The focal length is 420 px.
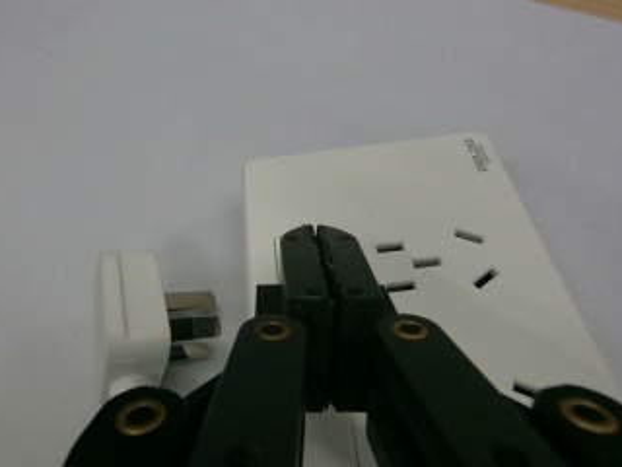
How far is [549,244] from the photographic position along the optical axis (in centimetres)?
15.3

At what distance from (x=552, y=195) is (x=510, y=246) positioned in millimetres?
55

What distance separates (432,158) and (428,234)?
3.0cm

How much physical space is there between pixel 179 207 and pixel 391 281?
91mm

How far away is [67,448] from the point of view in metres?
0.118

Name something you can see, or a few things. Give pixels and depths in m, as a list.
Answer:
- power strip (411,220): 0.130 m
- plug (133,322): 0.104 m

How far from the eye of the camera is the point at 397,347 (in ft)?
0.208

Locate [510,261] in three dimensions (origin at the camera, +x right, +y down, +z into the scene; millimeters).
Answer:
(55, 8, 121)

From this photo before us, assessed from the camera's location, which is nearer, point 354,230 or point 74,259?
point 354,230

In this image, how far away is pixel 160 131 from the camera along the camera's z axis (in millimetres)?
190

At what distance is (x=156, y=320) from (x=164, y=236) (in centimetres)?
5.9

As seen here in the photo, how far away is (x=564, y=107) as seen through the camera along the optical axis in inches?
7.45

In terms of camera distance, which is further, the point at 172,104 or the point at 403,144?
the point at 172,104

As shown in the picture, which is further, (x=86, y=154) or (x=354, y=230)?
(x=86, y=154)

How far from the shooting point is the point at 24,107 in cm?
20.4

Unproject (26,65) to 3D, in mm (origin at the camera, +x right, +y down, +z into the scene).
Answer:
(-161, -95, 225)

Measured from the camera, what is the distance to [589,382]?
10.2 centimetres

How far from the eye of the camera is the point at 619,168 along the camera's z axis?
6.70 inches
